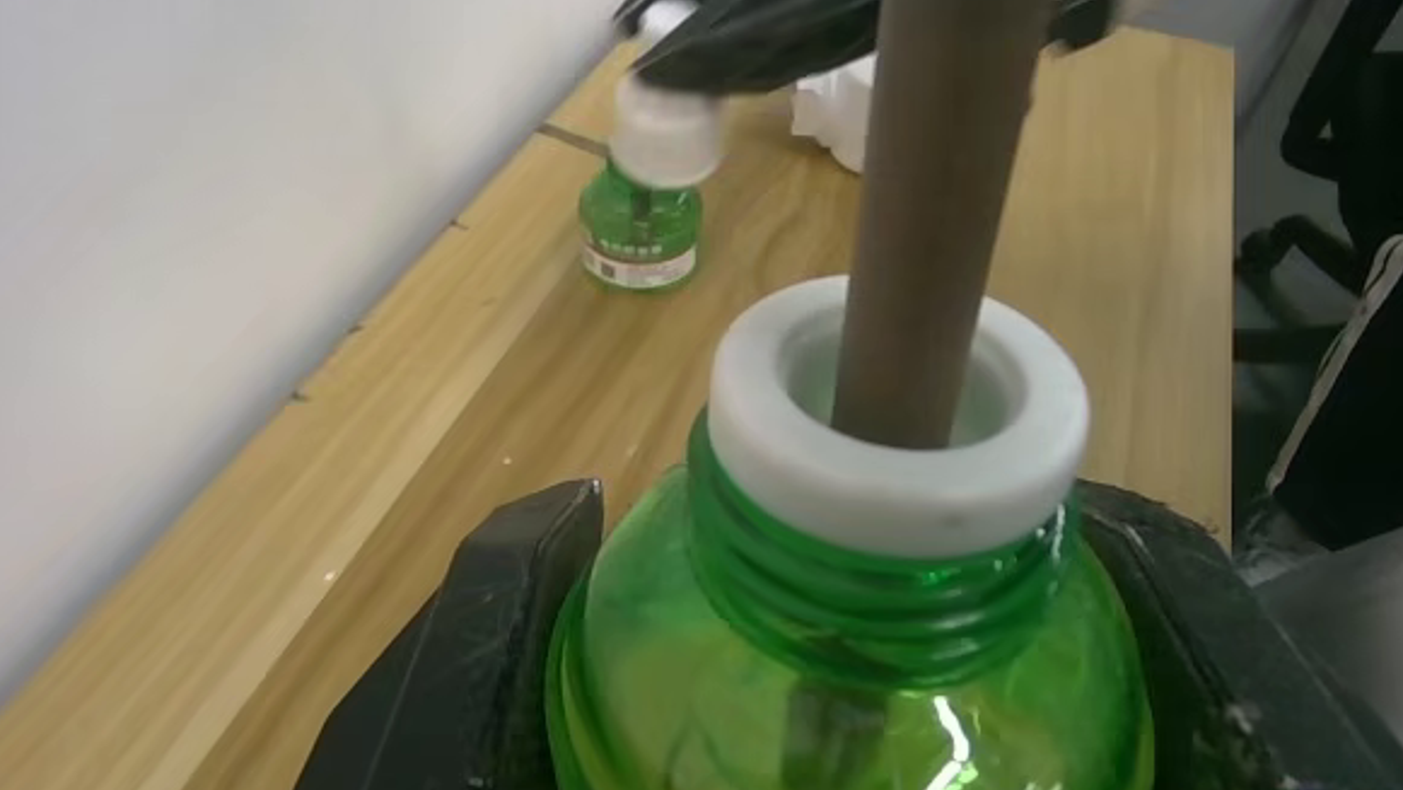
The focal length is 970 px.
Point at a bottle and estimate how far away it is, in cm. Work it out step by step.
Location: (641, 208)
Endpoints: (600, 175), (702, 198)
Size in pixels = √((702 − 600)² + (198 − 175)²) = 105 px
True size ≈ 3.4 cm
Depth = focal length × true size ÷ size in pixels = 970 × 3.4 ÷ 105 = 31.4 cm
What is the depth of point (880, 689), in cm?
6.1
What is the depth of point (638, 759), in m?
0.064
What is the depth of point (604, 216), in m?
0.317
